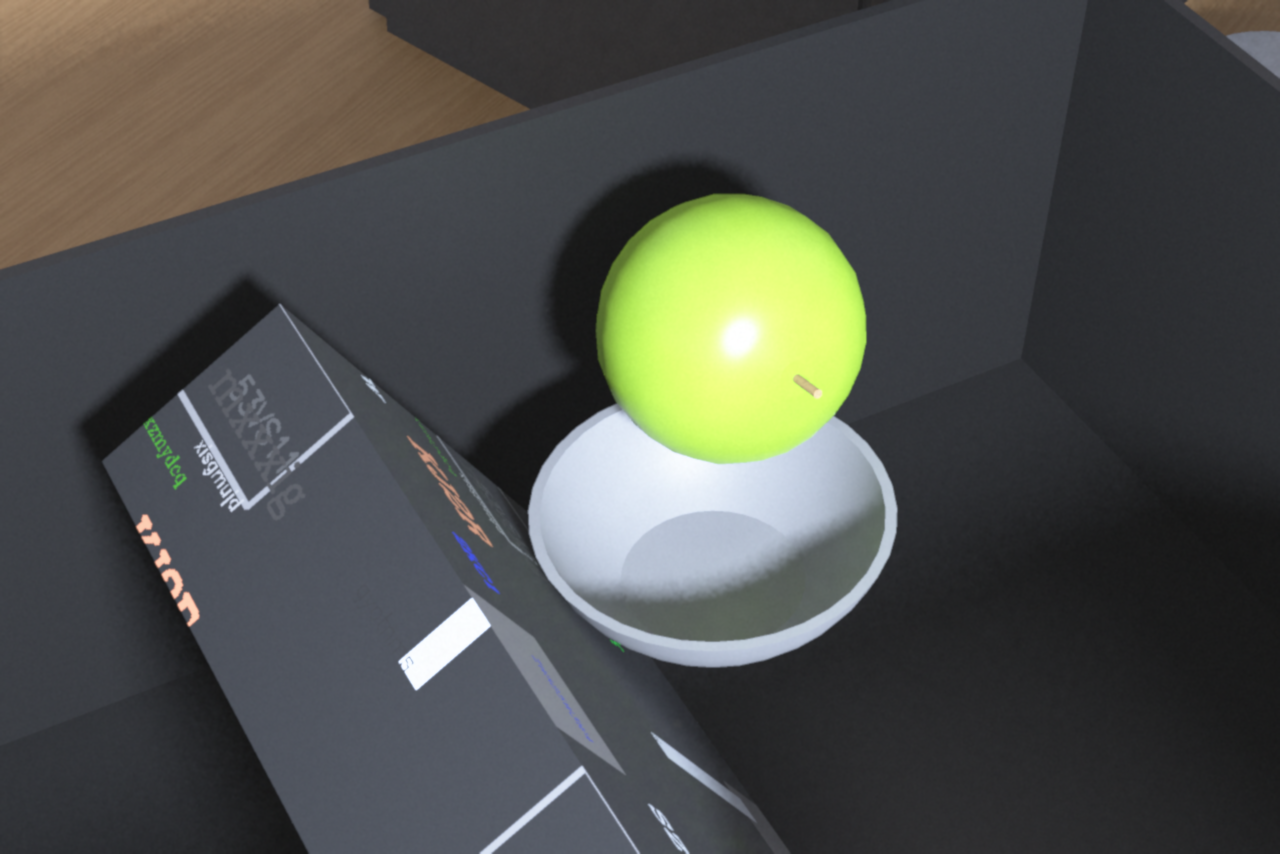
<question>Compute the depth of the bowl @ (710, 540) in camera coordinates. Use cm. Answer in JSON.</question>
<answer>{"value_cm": 62.9}</answer>
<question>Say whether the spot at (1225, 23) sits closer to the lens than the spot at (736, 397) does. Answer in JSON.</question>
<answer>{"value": false}</answer>
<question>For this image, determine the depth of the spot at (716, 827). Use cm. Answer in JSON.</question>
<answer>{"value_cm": 53.0}</answer>
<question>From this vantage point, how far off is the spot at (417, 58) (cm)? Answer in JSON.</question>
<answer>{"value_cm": 92.0}</answer>
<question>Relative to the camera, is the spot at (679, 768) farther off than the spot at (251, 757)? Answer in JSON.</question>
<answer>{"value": false}</answer>
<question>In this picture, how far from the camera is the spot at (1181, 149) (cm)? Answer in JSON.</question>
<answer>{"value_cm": 66.9}</answer>
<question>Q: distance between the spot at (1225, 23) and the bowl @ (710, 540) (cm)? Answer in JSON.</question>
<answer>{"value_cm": 44.4}</answer>
